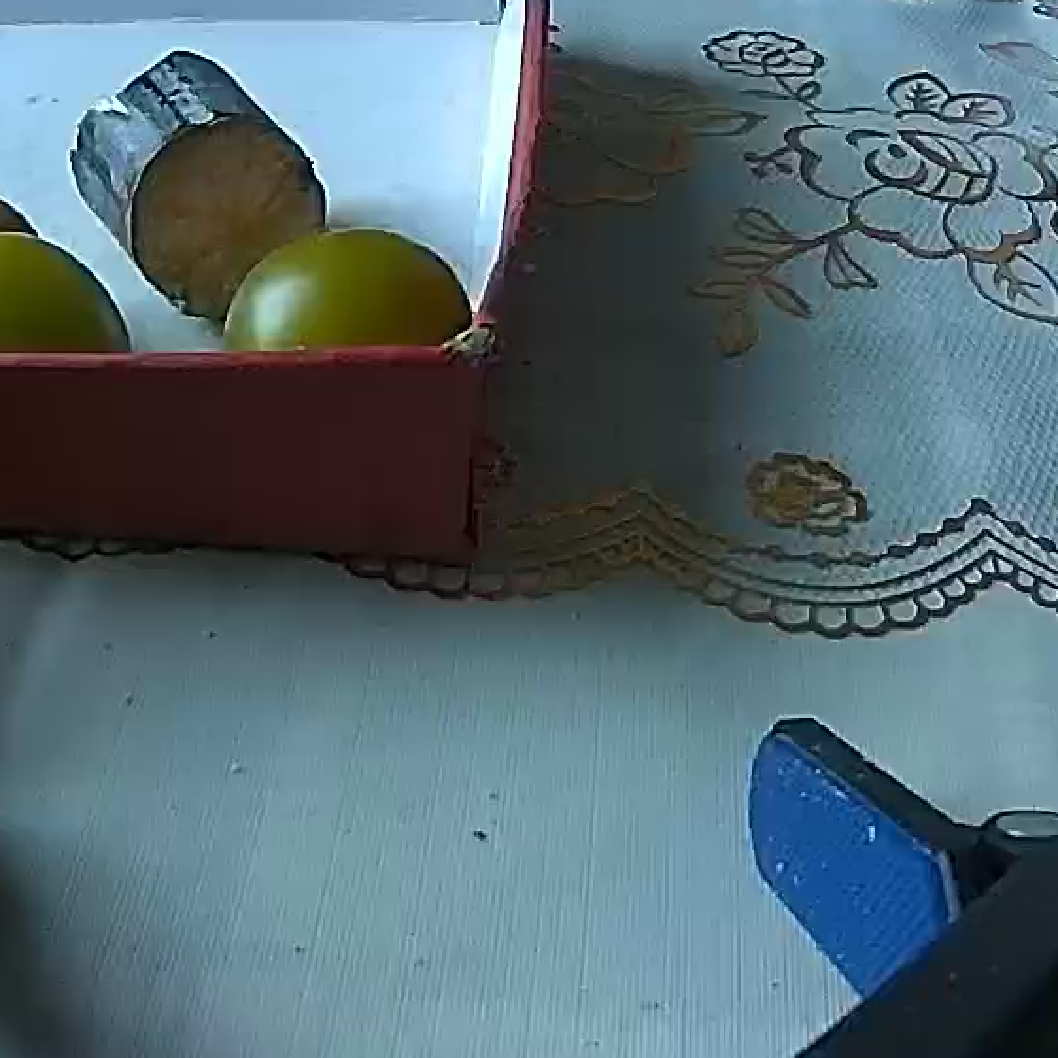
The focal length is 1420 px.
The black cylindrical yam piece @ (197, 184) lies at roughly 0.226 m from the camera.
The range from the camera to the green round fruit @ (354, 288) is 0.190 m.
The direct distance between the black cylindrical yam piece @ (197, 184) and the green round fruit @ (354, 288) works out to 0.048 m.
